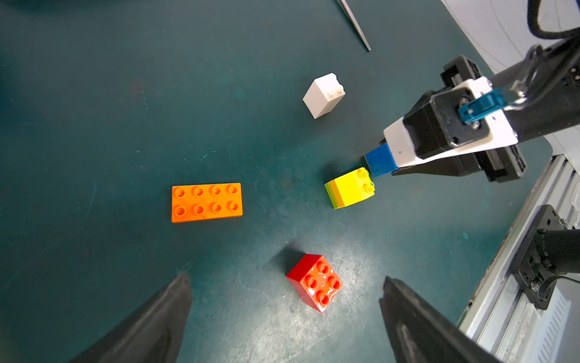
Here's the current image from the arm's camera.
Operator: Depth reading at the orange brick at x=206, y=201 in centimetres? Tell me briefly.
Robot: Around 19.5 centimeters.
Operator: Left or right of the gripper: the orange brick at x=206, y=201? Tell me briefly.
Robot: My answer: left.
